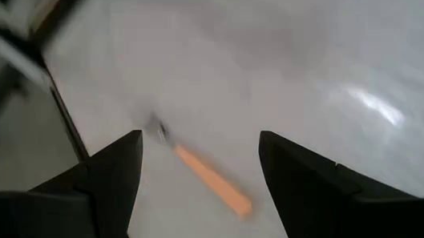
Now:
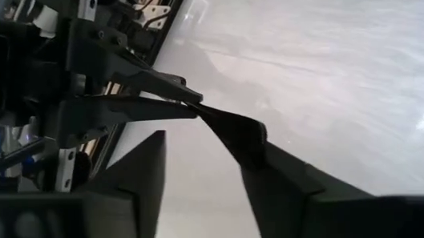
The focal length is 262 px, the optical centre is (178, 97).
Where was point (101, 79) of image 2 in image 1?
moved
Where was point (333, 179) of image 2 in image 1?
on the gripper
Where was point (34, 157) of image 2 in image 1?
moved
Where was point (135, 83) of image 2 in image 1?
moved
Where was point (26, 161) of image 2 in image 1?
moved
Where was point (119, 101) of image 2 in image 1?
moved
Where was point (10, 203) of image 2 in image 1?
on the gripper
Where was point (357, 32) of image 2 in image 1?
out of view
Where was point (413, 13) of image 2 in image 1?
out of view
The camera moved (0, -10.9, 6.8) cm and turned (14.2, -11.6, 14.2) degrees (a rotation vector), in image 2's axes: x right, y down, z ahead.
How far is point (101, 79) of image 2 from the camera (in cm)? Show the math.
Same point in image 1: it moved, so can't triangulate
Depth ≈ 14.7 cm
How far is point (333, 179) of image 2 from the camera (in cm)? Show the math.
Same point in image 1: it moves with the camera, so can't triangulate
Depth ≈ 6.6 cm
